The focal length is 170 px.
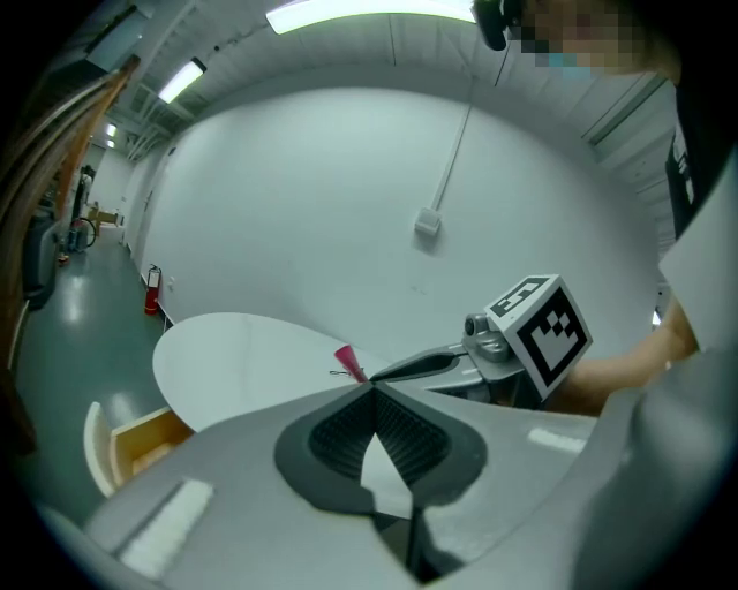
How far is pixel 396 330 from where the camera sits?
2.179ft

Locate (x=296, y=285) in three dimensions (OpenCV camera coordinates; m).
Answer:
(-0.328, -0.055, 0.735)

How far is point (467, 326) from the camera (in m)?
0.16

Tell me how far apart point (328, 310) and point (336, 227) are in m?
0.35

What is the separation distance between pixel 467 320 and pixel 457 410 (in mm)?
116

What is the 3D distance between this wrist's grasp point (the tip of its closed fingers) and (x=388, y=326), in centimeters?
56.6

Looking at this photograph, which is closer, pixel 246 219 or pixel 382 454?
pixel 382 454

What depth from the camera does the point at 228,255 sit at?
815 millimetres

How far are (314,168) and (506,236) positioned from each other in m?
0.92

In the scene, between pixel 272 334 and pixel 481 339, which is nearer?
pixel 481 339

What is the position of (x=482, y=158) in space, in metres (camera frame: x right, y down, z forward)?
(0.502, -0.629, 0.577)

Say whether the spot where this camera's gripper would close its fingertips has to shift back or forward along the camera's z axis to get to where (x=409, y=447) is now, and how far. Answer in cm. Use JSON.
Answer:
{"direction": "back", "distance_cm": 3.9}

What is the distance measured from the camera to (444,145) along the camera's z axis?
1.979 ft

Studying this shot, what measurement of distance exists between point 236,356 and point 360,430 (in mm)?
393

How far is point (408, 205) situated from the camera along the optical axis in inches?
25.30

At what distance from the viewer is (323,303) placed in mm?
714

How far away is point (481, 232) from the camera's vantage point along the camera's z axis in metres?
0.60

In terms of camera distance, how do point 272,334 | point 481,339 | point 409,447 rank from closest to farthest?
point 409,447, point 481,339, point 272,334

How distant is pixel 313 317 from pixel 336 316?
0.11 metres

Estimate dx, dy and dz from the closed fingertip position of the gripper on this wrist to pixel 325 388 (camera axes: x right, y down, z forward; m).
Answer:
(-0.114, 0.162, 0.266)

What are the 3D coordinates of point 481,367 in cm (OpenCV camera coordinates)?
(8.7, 5.5, 11.9)

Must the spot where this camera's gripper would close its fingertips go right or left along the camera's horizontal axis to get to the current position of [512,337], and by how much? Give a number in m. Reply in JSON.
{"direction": "right", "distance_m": 0.084}

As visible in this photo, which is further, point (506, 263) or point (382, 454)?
point (506, 263)

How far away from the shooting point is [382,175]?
657 millimetres

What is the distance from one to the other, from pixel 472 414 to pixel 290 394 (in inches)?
13.92

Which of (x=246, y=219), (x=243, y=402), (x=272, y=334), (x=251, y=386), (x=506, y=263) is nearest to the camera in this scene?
(x=243, y=402)

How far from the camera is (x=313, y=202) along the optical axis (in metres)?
0.71
